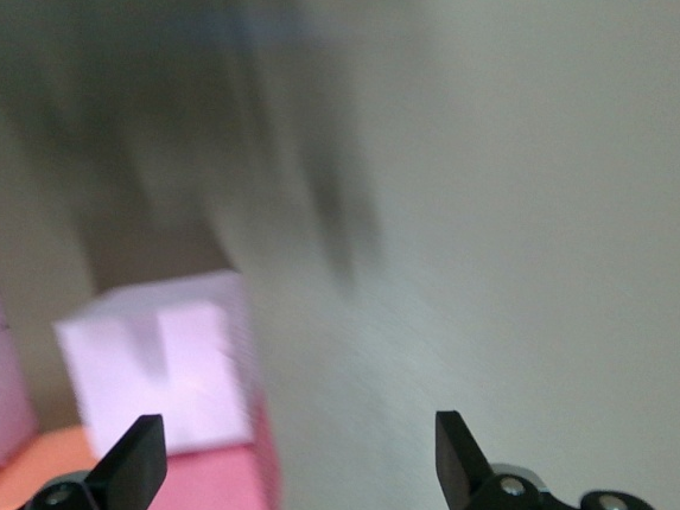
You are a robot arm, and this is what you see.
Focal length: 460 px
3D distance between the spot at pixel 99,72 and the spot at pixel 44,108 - 3 centimetres
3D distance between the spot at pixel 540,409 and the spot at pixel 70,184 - 28 centimetres
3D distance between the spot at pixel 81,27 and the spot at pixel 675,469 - 41 centimetres
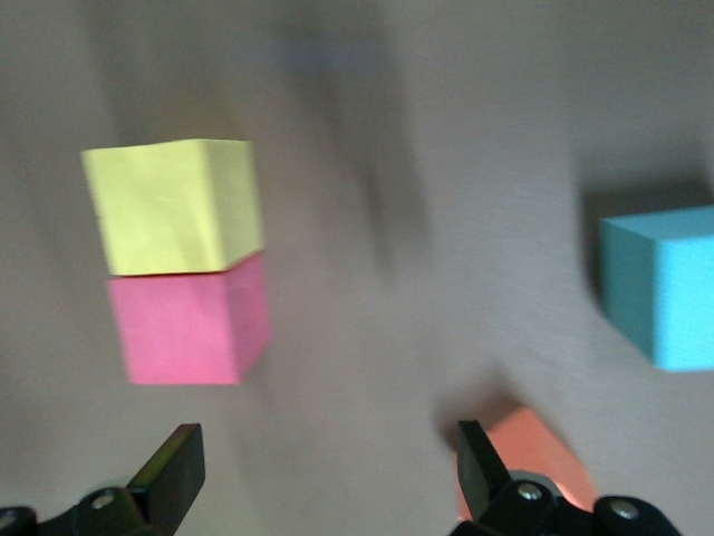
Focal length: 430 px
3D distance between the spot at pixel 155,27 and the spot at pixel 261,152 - 9 centimetres
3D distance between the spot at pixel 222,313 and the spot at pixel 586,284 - 20 centimetres
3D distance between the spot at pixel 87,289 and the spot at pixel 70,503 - 19 centimetres
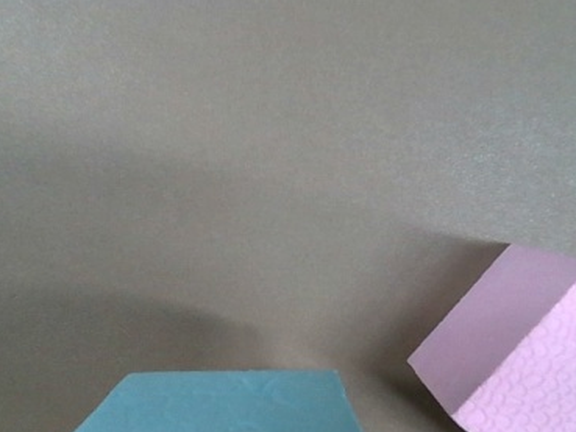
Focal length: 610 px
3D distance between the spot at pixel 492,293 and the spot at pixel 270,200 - 9 centimetres
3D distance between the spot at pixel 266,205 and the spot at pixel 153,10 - 8 centimetres
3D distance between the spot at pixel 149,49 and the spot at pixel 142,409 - 14 centimetres
